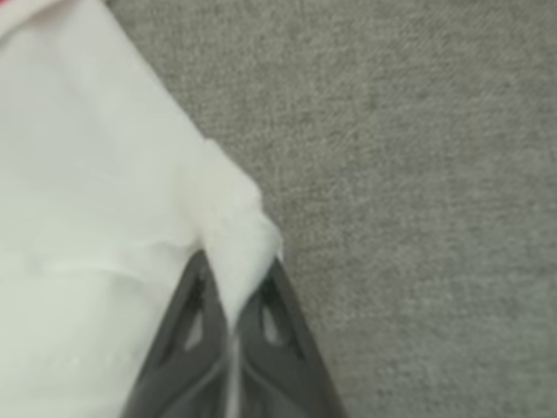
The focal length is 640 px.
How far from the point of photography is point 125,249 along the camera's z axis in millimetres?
89

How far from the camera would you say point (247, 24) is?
0.105 meters

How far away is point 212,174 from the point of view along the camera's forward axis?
0.303ft

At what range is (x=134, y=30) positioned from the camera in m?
0.105

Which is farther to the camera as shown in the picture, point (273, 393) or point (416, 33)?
point (416, 33)

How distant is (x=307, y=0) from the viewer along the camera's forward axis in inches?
4.23

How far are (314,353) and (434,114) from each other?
1.71 inches

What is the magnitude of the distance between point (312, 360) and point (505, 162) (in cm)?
4.3

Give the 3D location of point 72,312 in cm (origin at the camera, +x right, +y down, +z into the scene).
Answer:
(-2.8, 1.4, 8.5)

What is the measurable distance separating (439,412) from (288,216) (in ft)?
0.103

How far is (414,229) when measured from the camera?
90 millimetres

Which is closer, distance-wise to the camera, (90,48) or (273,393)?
(273,393)

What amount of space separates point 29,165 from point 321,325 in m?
0.049

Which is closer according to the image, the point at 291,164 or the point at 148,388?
the point at 148,388

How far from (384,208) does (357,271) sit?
0.010 metres

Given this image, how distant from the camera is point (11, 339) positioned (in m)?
0.083

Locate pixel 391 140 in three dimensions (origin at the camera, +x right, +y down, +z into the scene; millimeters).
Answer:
(16, -10, 96)

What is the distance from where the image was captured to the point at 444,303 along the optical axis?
0.086 meters

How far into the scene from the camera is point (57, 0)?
10.1cm

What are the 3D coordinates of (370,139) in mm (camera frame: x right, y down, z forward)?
(13, -10, 96)
